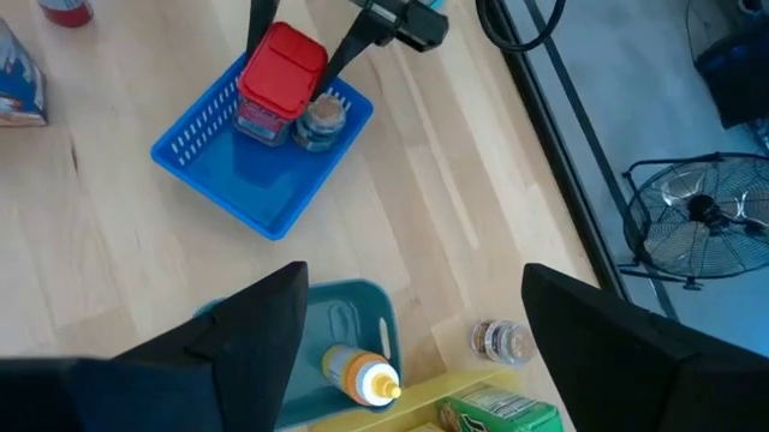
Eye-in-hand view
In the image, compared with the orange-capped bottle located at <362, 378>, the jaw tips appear higher.
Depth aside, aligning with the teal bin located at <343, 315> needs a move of 2 inches to the left and 6 inches down.
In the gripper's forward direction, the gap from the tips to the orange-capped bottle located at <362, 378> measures 4 inches.
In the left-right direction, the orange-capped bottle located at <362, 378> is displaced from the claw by 1 inch to the left.
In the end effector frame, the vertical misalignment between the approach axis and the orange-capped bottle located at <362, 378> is 5 inches down.
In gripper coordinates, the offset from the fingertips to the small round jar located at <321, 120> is 2 inches to the left, 1 inch up and 10 inches forward.
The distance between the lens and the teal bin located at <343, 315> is 14 inches.
